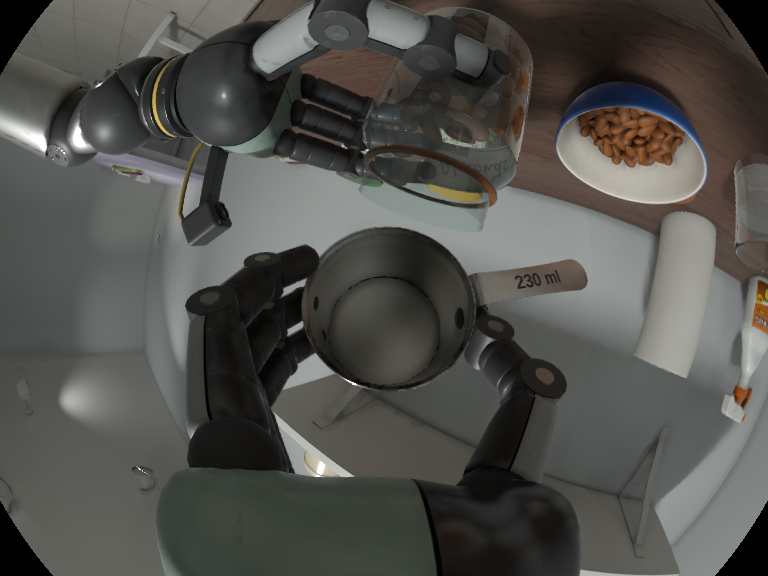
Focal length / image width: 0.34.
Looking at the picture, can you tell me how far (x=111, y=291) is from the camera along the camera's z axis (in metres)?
1.556

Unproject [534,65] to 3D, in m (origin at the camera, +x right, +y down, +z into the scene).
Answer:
(0.136, -0.202, 0.151)

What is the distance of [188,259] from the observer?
3.960 feet

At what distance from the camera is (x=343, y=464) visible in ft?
1.118

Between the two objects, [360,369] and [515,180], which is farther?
[515,180]

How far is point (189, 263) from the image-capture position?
3.915ft

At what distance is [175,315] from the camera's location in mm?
1306

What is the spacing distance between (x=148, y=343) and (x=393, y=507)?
298.9 cm

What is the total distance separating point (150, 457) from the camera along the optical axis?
39.04 inches

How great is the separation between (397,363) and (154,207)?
2.829 m

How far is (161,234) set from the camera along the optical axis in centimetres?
165.3

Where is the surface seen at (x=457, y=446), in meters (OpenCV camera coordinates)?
(0.150, 0.323, 0.459)

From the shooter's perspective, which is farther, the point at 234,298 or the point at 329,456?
the point at 329,456

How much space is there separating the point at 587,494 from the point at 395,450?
43.2 centimetres

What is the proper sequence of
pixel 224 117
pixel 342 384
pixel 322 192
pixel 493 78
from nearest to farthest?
pixel 493 78
pixel 224 117
pixel 342 384
pixel 322 192

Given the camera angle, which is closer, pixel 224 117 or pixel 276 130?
pixel 224 117

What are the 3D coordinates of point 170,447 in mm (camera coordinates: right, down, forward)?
(-1491, 1114, 1175)

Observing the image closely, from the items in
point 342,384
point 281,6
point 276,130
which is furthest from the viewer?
point 342,384

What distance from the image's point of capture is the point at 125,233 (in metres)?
1.569

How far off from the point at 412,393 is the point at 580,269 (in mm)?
480

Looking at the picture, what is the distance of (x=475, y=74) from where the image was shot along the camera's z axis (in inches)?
2.76

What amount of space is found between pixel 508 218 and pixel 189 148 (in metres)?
2.314

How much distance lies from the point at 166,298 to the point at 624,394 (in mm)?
2298
